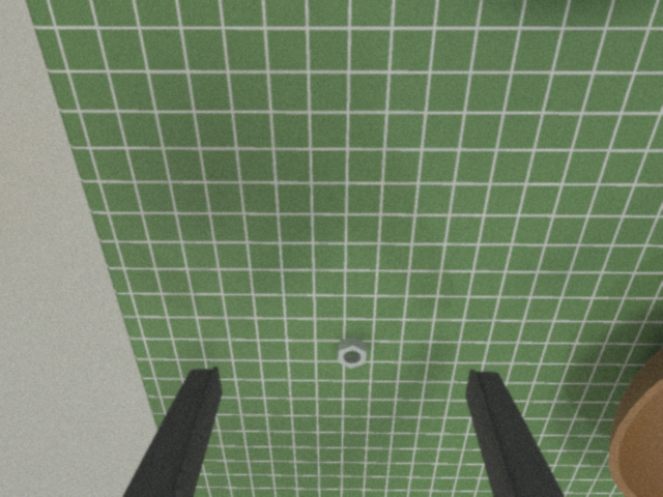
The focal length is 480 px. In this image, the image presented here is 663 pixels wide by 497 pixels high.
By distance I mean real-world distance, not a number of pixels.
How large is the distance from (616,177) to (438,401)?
0.104 m

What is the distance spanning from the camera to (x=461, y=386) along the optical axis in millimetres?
186

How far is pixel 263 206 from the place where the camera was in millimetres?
145

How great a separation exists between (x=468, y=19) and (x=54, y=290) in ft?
4.629

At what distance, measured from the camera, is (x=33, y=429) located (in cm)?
160.4

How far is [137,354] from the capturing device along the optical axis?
180 millimetres

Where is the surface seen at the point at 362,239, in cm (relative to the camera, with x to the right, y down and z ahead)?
(1.0, -0.3, 15.1)

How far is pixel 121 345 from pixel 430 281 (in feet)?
4.632

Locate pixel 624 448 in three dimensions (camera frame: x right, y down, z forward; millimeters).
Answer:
(106, 73, 175)

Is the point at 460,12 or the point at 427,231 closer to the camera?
the point at 460,12

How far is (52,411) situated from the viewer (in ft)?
5.097

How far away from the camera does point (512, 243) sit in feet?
0.495

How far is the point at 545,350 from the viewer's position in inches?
6.89

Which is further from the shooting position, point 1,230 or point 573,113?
point 1,230

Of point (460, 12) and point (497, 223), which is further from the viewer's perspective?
point (497, 223)

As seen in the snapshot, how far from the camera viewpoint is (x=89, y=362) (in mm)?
1431

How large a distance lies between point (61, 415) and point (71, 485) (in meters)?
0.399
